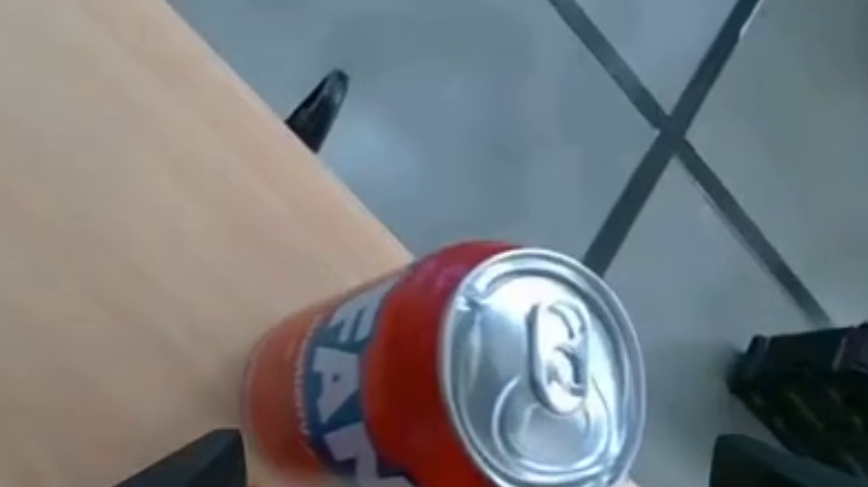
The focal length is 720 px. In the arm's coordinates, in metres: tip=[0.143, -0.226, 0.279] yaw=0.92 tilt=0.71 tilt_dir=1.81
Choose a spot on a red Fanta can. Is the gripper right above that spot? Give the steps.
Red Fanta can: pixel (448, 384)
Spot straight below the gripper: (371, 459)
Gap right in the image ≈ 0.005 m
Gap up in the image ≈ 0.014 m
Image right, in the arm's axes = (cos(yaw), sin(yaw)) = (cos(0.92), sin(0.92)) = (0.606, 0.796)
Image up, in the arm's axes = (-sin(yaw), cos(yaw)) = (-0.796, 0.606)
Move = gap right × image right + gap up × image up = 0.005 × (0.606, 0.796) + 0.014 × (-0.796, 0.606) = (-0.008, 0.012) m
Goal = tip + move = (0.143, -0.226) + (-0.008, 0.012) = (0.135, -0.214) m
Length of the move = √((-0.008)² + 0.012²) = 0.014 m
Lined up (within 0.02 m)? 0.014 < 0.02, so yes
